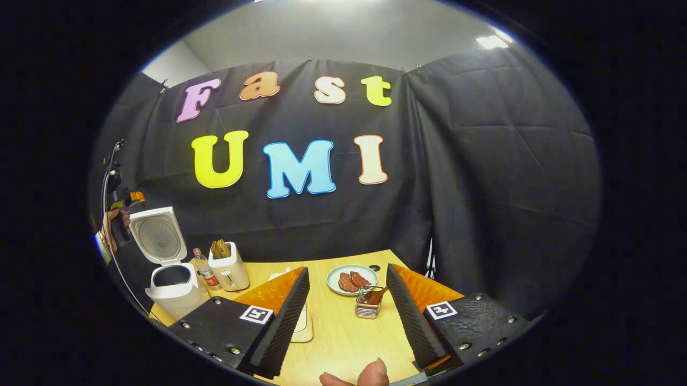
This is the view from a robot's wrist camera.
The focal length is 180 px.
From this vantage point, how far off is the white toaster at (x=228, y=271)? Around 0.455 m
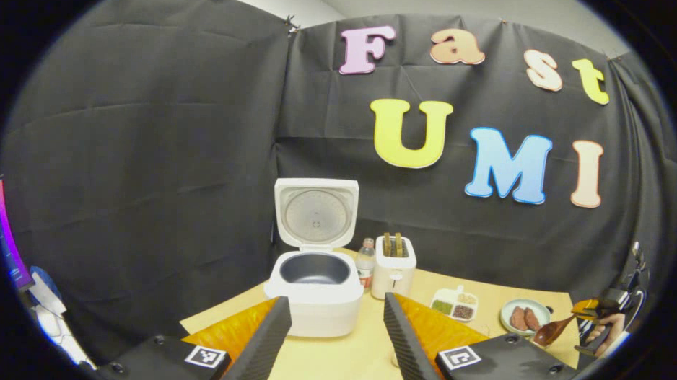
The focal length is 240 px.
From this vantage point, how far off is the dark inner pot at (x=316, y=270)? Around 0.749 m
